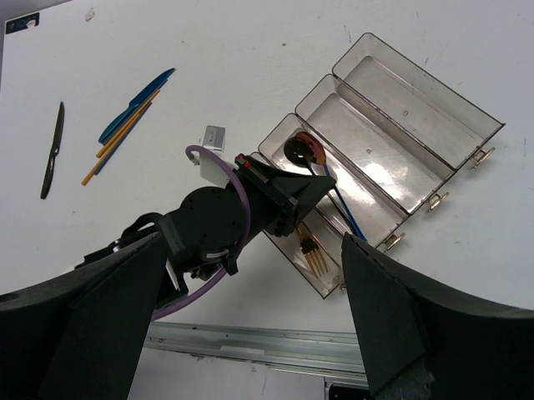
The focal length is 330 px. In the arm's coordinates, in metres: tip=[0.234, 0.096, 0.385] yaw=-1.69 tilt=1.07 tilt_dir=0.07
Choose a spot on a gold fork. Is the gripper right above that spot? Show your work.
Gold fork: at (310, 249)
Where the gripper would land: (341, 251)
Error right in the image ≈ -0.046 m
Error up in the image ≈ 0.003 m
Image right, in the arm's axes = (cos(yaw), sin(yaw)) = (cos(-1.69), sin(-1.69)) = (-0.119, -0.993)
Image up, in the arm's axes = (-sin(yaw), cos(yaw)) = (0.993, -0.119)
Move = error right × image right + error up × image up = -0.046 × (-0.119, -0.993) + 0.003 × (0.993, -0.119) = (0.008, 0.045) m
Target = tip + move = (0.234, 0.096) + (0.008, 0.045) = (0.242, 0.141) m
Length of the move = √(0.008² + 0.045²) = 0.046 m
Lined up (within 0.02 m)? 0.046 ≥ 0.02, so no
